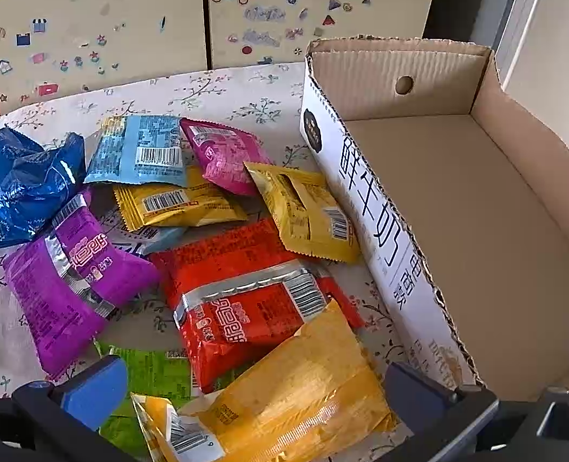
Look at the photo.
range to the cardboard box at <485, 224> = 292 mm
farther from viewpoint the spot at pixel <217, 115> vs the spot at pixel <144, 365> = the spot at pixel <217, 115>
the spot at pixel <391, 370> distance from the cardboard box at <485, 224> = 219 mm
